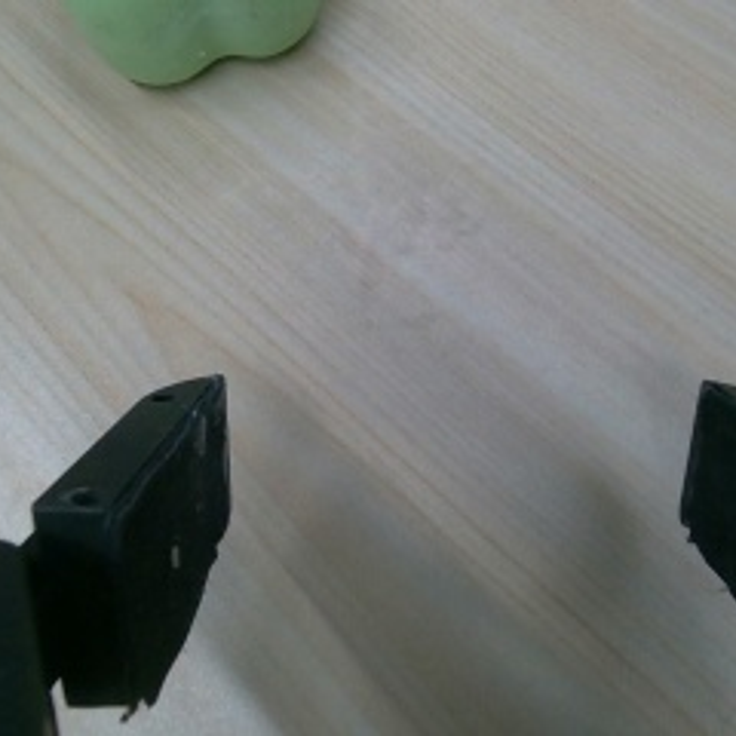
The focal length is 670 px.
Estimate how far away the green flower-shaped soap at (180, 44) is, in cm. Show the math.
Physical size ≈ 4.1 cm
Endpoints: (90, 44), (295, 44)
Size in pixels = 295 - 90 = 205 px
Depth = focal length × physical size / size in pixels = 670 × 4.1 / 205 = 13.4 cm
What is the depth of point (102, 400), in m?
0.127
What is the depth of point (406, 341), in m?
0.129
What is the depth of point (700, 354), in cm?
12.7
